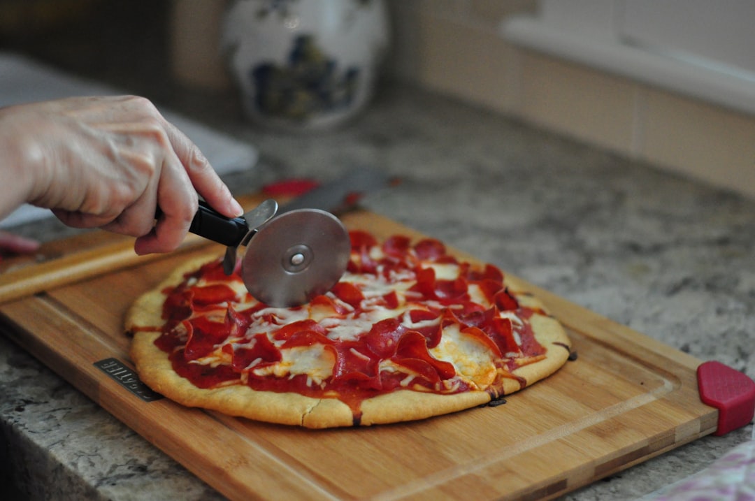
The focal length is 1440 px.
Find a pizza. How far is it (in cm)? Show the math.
Location: (347, 339)
Edge pixels: (132, 349), (564, 333)
Apparent span = sqrt((564 - 132)^2 + (349 - 333)^2) = 432 px
Actual span: about 28.5 cm
Distance from the camera = focal length * actual span / apparent span = 1440 * 28.5 / 432 = 95.0 cm
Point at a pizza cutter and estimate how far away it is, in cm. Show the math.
Location: (279, 251)
Edge pixels: (191, 226), (344, 267)
Apparent span = sqrt((344 - 191)^2 + (267 - 226)^2) = 158 px
Actual span: about 10.5 cm
Distance from the camera = focal length * actual span / apparent span = 1440 * 10.5 / 158 = 95.7 cm
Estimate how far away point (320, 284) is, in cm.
98.4
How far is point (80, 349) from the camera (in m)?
0.978
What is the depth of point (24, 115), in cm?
85.5
